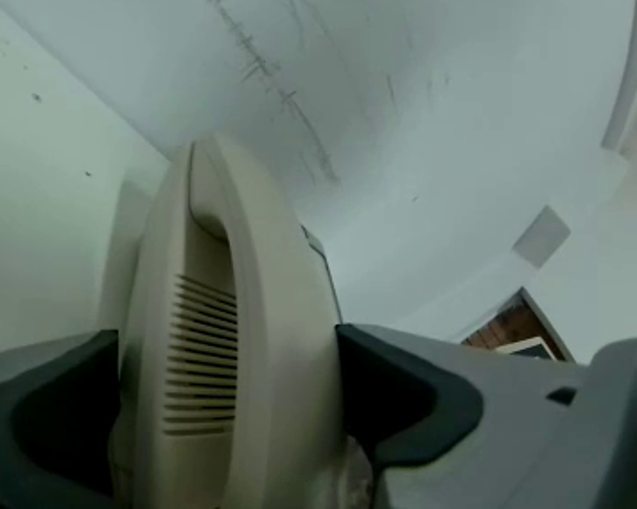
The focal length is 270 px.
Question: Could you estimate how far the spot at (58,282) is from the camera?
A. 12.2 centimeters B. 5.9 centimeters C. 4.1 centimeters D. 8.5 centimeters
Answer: D

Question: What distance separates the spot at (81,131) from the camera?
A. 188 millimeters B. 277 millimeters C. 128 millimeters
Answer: C

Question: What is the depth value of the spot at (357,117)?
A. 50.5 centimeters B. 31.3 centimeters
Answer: B

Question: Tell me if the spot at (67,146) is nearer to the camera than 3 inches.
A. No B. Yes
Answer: A

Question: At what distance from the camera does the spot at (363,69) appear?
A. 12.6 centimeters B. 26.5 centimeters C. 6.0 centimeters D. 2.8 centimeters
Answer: B

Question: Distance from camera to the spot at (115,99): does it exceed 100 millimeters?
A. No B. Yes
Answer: B

